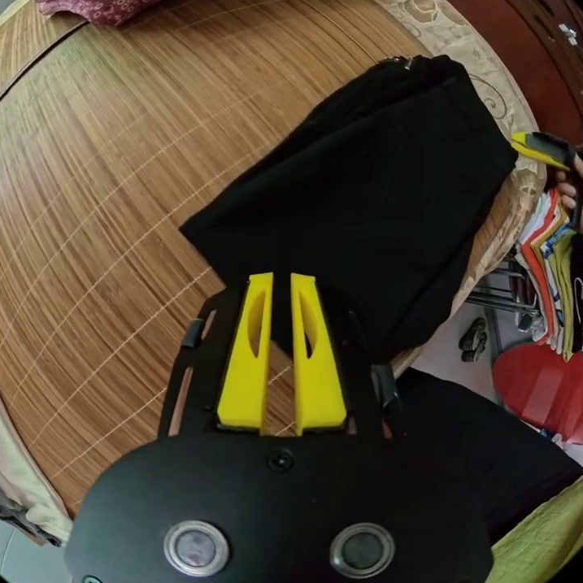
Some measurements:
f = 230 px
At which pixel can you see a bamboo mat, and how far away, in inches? <89, 170>, 6 inches
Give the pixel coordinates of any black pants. <375, 185>
